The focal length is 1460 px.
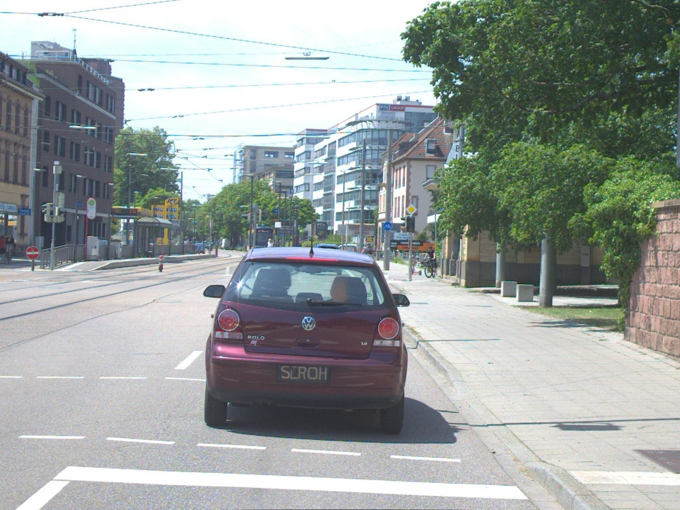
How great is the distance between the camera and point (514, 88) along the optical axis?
28778 millimetres

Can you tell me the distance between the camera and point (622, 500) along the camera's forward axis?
841 cm

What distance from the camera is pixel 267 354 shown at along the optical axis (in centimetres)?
1098

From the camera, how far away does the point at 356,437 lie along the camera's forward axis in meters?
11.4

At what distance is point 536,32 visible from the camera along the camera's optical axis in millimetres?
23653

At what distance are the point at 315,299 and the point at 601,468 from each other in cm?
272

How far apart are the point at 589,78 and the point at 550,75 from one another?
4416 millimetres

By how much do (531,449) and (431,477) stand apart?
5.83 feet

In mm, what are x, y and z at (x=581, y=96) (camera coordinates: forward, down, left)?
(27594, -2992, -4581)

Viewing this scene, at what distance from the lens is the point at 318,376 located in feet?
36.0

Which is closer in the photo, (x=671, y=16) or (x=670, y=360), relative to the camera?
(x=670, y=360)

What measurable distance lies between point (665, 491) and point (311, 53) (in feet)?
161

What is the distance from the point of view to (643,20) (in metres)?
22.7

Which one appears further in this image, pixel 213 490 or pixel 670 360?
pixel 670 360

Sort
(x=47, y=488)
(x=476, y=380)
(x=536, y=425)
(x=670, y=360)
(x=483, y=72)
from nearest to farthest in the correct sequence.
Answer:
(x=47, y=488)
(x=536, y=425)
(x=476, y=380)
(x=670, y=360)
(x=483, y=72)

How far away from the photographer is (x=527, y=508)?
8.66 m

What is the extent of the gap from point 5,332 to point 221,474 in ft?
47.9

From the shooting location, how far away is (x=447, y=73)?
27.8 meters

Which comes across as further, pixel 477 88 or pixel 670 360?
pixel 477 88

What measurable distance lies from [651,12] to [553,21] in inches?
114

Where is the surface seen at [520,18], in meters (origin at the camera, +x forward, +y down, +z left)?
(23.82, -3.84, -2.96)

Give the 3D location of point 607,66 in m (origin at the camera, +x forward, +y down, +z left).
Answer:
(26.77, -3.45, -4.92)

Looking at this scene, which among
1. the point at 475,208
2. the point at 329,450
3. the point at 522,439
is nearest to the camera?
the point at 329,450
